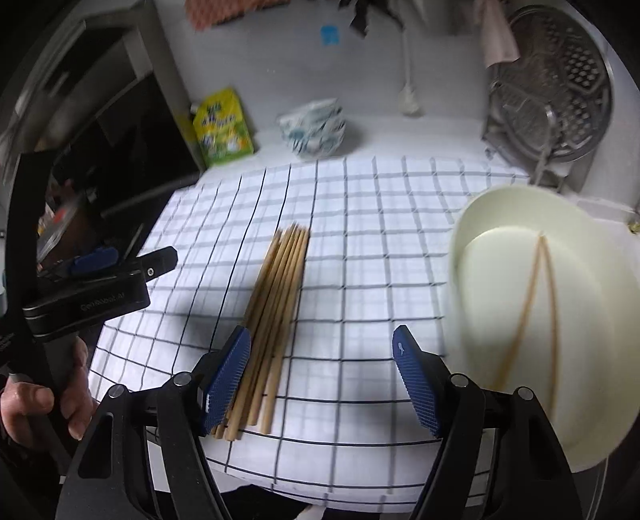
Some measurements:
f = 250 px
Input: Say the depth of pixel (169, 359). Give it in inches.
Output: 9.4 inches
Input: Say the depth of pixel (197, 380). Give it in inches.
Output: 2.9 inches
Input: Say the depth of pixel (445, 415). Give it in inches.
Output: 2.4 inches
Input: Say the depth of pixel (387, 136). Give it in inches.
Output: 18.1 inches
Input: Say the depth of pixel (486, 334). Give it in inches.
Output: 6.9 inches
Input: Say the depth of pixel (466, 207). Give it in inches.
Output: 7.4 inches
